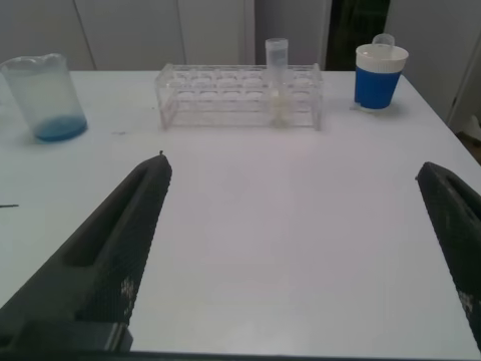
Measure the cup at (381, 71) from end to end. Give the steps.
True size ≈ 11.4 cm
Endpoints: (380, 109), (382, 35)
Apparent size = sqrt((382 - 380)^2 + (109 - 35)^2) = 74 px
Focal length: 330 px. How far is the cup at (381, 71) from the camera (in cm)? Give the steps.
Depth = focal length * true size / apparent size = 330 * 11.4 / 74 = 50.8 cm
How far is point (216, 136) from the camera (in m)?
0.47
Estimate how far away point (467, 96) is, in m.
1.56
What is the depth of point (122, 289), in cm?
8.8
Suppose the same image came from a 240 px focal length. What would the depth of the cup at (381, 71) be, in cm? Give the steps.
Depth = focal length * true size / apparent size = 240 * 11.4 / 74 = 37.0 cm
